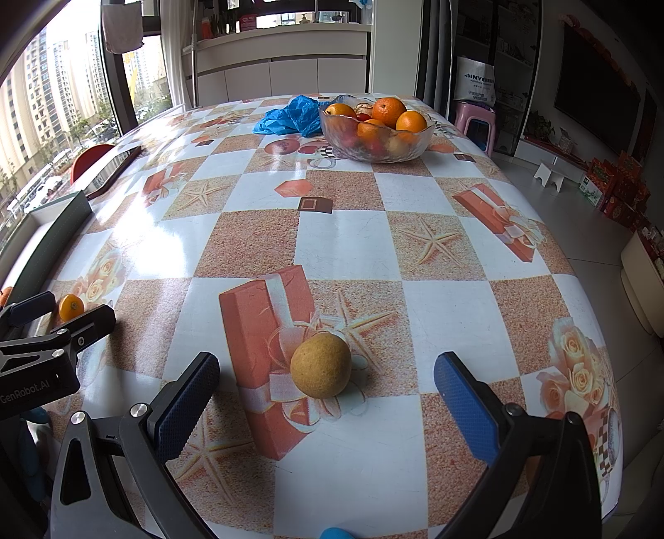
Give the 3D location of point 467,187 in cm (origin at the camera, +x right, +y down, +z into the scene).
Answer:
(14.0, -9.5, 21.1)

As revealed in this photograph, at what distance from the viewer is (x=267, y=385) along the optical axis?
10.8 cm

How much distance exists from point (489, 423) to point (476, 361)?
2.44 inches

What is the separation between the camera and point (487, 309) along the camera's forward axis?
13.0 cm

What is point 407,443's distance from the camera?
9.1cm

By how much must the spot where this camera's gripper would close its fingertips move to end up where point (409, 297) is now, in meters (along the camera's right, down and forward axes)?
(0.046, -0.028, 0.008)

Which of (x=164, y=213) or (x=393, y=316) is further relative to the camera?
(x=164, y=213)

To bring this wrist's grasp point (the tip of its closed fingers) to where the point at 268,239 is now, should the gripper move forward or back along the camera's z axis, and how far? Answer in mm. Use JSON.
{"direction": "forward", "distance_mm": 36}

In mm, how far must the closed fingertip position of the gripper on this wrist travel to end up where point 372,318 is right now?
29

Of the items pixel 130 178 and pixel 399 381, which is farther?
pixel 130 178

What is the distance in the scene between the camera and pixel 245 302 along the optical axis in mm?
136

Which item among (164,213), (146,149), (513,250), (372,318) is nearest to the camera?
(372,318)

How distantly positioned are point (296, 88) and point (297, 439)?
66.08 inches

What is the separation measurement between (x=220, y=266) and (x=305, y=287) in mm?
58

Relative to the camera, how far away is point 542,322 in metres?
0.119

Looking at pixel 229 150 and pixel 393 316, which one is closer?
pixel 393 316

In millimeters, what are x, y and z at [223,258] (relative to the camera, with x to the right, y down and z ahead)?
(-66, -16, 156)

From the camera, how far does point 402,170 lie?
0.759 ft

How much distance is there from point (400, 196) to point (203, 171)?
209 mm

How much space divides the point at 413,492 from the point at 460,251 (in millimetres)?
150

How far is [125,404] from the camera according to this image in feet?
0.308

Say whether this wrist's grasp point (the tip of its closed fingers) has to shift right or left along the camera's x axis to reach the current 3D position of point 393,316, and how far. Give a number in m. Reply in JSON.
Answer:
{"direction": "right", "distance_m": 0.034}

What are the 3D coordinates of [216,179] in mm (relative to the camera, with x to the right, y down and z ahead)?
(-110, -105, 224)

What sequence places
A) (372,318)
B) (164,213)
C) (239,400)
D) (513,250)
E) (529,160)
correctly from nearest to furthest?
(239,400) < (372,318) < (513,250) < (164,213) < (529,160)

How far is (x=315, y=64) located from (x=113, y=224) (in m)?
1.509

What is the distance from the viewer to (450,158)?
0.248 m

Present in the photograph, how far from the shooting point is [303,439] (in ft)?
0.306
